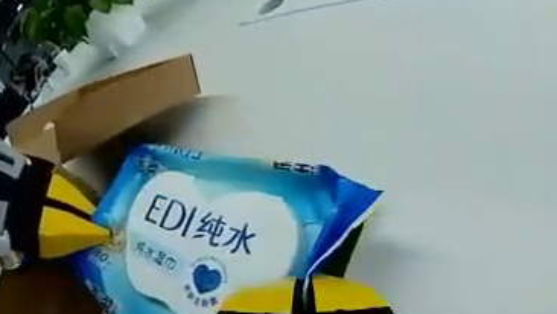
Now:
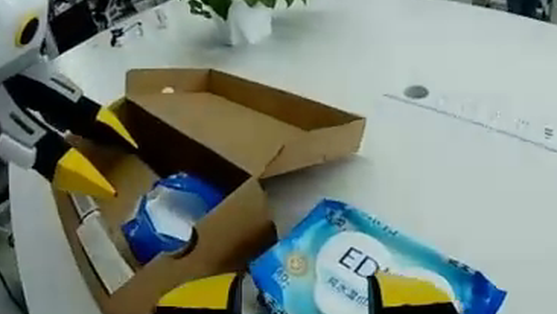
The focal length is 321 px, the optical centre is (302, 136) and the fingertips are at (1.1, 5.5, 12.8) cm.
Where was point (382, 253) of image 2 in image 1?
[189, 190]
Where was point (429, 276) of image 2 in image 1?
[251, 201]
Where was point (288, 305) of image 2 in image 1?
[110, 289]
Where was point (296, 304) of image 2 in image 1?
[118, 286]
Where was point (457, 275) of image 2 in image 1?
[296, 184]
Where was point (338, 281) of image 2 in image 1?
[145, 244]
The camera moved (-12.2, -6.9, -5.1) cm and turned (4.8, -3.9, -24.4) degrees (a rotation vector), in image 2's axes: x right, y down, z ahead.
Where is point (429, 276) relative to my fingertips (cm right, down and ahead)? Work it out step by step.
Same point in image 1: (251, 201)
Lens distortion: too large to triangulate
Estimated depth: about 20.5 cm
Right of the camera: about 9.3 cm
Down from the camera: about 10.2 cm
Offset = (right, down, depth) - fingertips = (9.3, 10.2, 20.5) - (1.1, 5.5, 12.8) = (8.2, 4.7, 7.7) cm
Between the fingers? no
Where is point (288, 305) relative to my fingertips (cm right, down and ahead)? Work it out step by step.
Same point in image 1: (110, 289)
Lens distortion: too large to triangulate
Estimated depth: about 20.4 cm
Right of the camera: about -1.0 cm
Down from the camera: about 11.9 cm
Offset = (right, down, depth) - fingertips = (-1.0, 11.9, 20.4) - (1.1, 5.5, 12.8) = (-2.1, 6.4, 7.6) cm
Between the fingers? no
